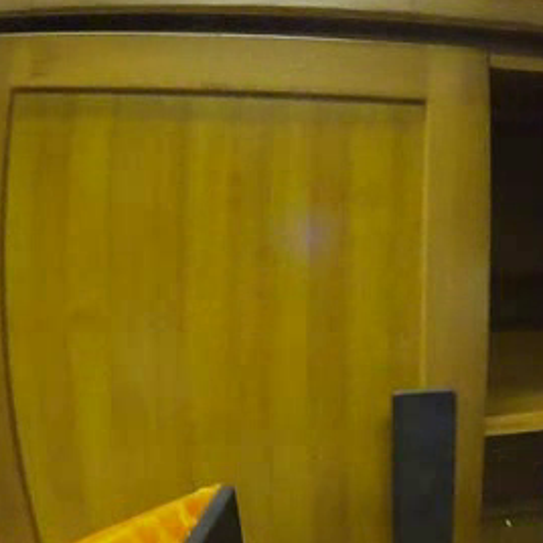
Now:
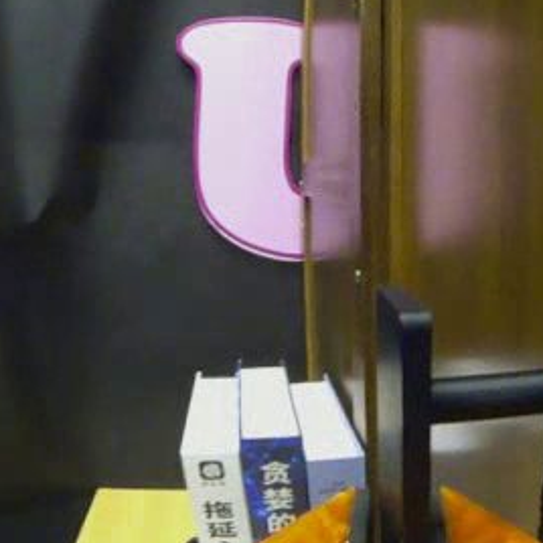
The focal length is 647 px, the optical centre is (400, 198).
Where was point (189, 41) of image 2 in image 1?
hidden
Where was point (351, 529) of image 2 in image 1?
on the gripper
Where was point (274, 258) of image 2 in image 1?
hidden
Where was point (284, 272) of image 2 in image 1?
hidden
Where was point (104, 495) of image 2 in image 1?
out of view
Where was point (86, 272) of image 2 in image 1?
out of view
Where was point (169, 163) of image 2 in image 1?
out of view
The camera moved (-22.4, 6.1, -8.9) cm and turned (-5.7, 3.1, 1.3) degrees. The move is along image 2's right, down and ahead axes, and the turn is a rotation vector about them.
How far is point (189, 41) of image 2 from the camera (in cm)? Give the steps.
In image 1: hidden, so can't triangulate
Depth ≈ 64.6 cm
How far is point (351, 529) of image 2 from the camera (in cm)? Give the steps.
In image 1: it moves with the camera, so can't triangulate
Depth ≈ 11.3 cm
